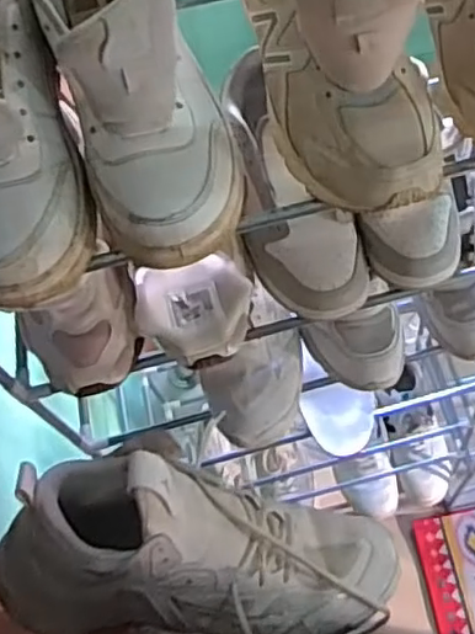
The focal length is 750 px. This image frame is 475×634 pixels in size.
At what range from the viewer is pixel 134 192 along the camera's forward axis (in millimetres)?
442

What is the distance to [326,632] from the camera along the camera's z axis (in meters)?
0.584

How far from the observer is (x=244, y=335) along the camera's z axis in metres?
0.619

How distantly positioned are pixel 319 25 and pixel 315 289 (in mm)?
259

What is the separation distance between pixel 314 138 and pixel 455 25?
12.2cm

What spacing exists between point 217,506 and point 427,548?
1162 millimetres

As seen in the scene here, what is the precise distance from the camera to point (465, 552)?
1.587m

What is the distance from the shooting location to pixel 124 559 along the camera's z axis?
0.509 meters

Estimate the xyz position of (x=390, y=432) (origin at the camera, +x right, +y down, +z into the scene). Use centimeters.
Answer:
(29.5, 22.1, 143.7)

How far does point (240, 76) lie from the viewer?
0.647m

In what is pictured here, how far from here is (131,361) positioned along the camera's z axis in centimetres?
62.3

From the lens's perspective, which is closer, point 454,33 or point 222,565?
point 454,33

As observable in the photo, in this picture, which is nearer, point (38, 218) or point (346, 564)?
point (38, 218)

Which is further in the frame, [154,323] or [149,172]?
[154,323]

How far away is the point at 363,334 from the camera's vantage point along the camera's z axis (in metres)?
0.766

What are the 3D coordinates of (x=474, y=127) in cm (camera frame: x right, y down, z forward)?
(15.5, -12.4, 47.1)

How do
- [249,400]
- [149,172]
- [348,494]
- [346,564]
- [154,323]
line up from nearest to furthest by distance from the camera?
1. [149,172]
2. [154,323]
3. [346,564]
4. [249,400]
5. [348,494]

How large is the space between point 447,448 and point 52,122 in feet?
3.677

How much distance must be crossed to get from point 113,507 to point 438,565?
1.212 m

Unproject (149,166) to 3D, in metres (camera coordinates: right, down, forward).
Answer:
(-0.051, -0.089, 0.449)

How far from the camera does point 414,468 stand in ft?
4.635

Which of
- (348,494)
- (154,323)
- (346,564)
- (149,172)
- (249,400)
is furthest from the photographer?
(348,494)

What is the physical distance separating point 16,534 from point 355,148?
353 mm
